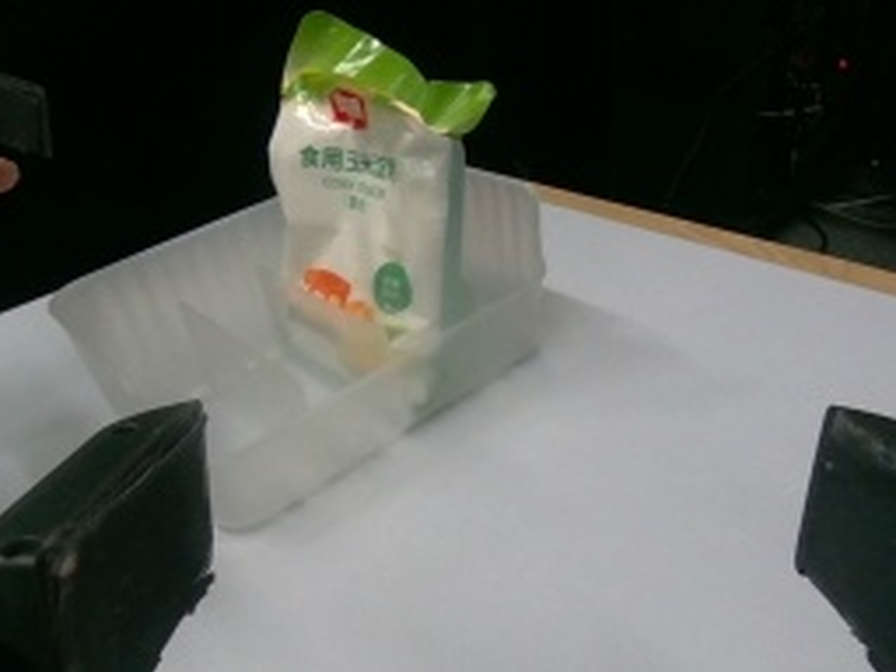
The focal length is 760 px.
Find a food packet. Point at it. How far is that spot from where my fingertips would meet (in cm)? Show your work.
Where the fingertips would meet: pixel (489, 456), depth ~ 11.2 cm
Food packet: pixel (376, 124), depth ~ 35.7 cm
Forward = object depth - fingertip depth = 35.7 - 11.2 = 24.5 cm
Right of the fingertips ~ -3.4 cm
Down from the fingertips ~ -14.2 cm
Straight-line distance = sqrt(forward**2 + right**2 + down**2) = sqrt(24.5**2 + (-3.4)**2 + (-14.2)**2) = 28.5 cm
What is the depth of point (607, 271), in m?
0.511
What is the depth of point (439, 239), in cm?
36.0
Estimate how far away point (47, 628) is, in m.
0.062
